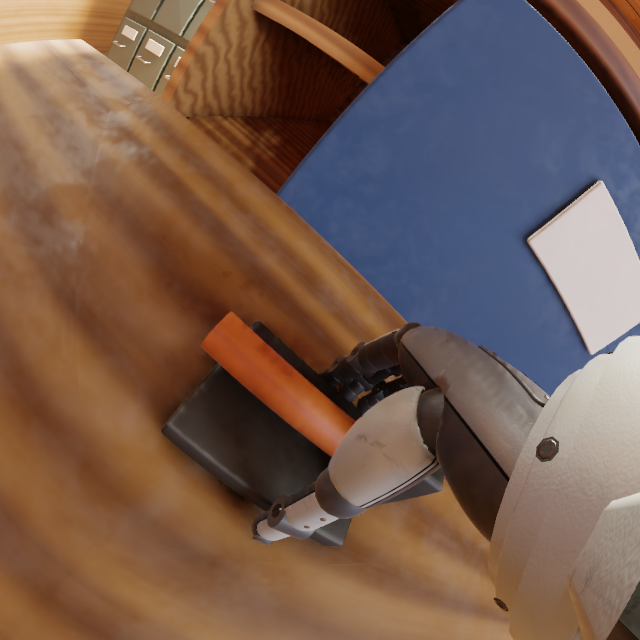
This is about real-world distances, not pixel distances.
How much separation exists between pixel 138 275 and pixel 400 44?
151.7cm

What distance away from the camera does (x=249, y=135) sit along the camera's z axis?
26.44 inches

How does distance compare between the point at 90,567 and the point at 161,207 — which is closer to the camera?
the point at 90,567

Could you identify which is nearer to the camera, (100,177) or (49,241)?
(49,241)

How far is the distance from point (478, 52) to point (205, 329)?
1.431 feet

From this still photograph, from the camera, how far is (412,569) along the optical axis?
14.8 centimetres

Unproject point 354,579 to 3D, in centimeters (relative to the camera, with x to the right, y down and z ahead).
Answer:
(1.8, 13.9, 12.5)

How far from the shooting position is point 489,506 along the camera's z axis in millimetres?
45

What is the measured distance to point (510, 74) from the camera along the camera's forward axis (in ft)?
0.820

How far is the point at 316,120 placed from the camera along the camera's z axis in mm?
1176

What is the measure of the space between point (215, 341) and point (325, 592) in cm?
13.4

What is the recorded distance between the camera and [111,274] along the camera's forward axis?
0.136m

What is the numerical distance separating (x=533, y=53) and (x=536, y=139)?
0.121 meters

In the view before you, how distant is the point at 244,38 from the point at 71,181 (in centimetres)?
57.2

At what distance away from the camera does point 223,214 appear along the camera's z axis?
0.219 meters

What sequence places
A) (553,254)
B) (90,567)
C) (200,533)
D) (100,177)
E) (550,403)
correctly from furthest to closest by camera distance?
(553,254), (100,177), (200,533), (90,567), (550,403)

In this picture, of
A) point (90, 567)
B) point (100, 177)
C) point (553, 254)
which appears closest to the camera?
point (90, 567)

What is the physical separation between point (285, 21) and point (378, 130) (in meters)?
0.308

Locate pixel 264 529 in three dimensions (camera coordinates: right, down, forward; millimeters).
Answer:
(-22, 81, 100)

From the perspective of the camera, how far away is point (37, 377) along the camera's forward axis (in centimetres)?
8.9

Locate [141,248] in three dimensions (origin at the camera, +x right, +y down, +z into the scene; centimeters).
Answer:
(-10.3, -4.1, 15.6)

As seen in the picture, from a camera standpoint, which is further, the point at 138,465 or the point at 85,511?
the point at 138,465

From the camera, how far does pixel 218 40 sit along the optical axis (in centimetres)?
39.7
